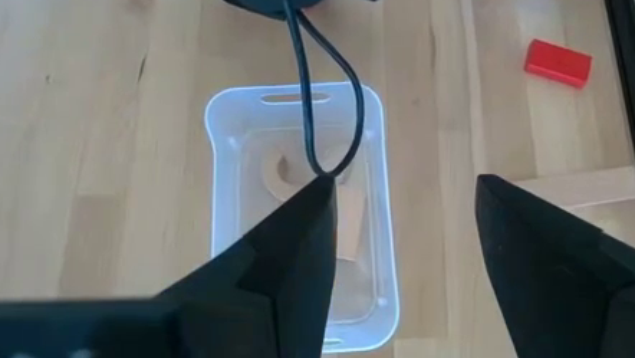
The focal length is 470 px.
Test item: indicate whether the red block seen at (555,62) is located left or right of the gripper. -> right
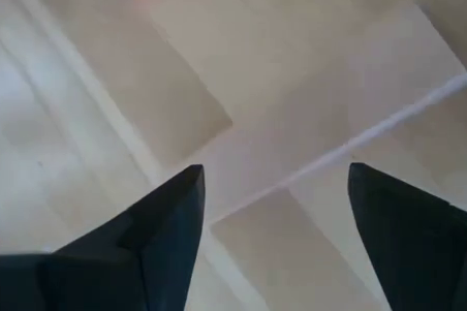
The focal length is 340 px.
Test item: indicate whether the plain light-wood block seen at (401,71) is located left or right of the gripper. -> right
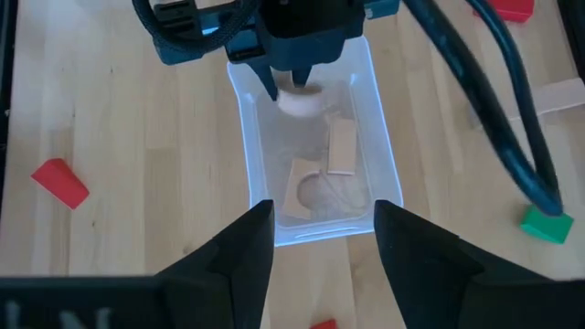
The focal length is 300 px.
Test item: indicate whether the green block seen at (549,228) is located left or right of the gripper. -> right
